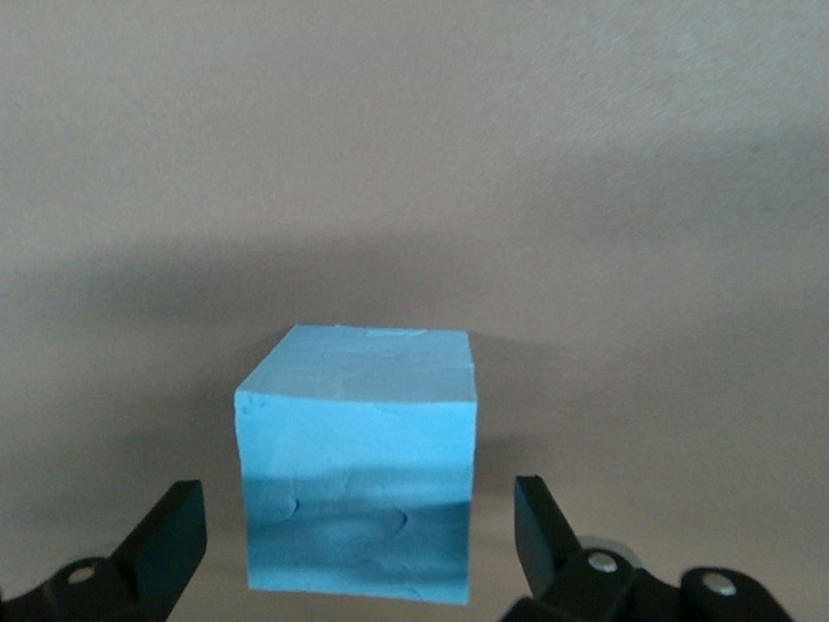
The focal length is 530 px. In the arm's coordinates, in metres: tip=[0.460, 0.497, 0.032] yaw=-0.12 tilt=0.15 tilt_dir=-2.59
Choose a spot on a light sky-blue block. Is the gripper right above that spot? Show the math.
Light sky-blue block: pixel (358, 460)
Spot straight below the gripper: (360, 488)
Gap right in the image ≈ 0.007 m
Gap up in the image ≈ 0.029 m
Image right, in the arm's axes = (cos(yaw), sin(yaw)) = (cos(-0.12), sin(-0.12)) = (0.993, -0.120)
Image up, in the arm's axes = (-sin(yaw), cos(yaw)) = (0.120, 0.993)
Move = gap right × image right + gap up × image up = 0.007 × (0.993, -0.120) + 0.029 × (0.120, 0.993) = (0.010, 0.028) m
Target = tip + move = (0.460, 0.497) + (0.010, 0.028) = (0.470, 0.525) m
Length of the move = √(0.010² + 0.028²) = 0.030 m
Lined up (within 0.02 m)? 0.030 ≥ 0.02, so no
